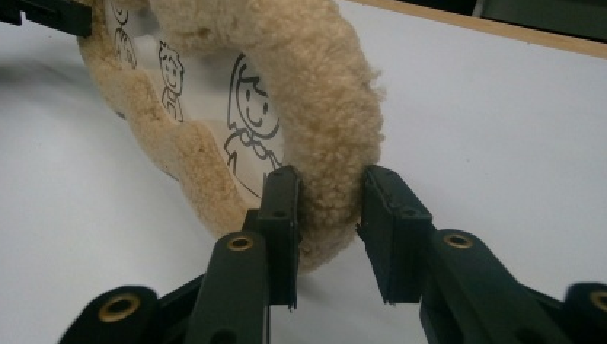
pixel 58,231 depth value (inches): 7
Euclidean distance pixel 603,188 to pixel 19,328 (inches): 14
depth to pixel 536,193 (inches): 8
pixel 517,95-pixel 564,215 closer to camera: pixel 564,215
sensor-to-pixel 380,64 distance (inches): 12
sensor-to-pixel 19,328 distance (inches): 6
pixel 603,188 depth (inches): 8
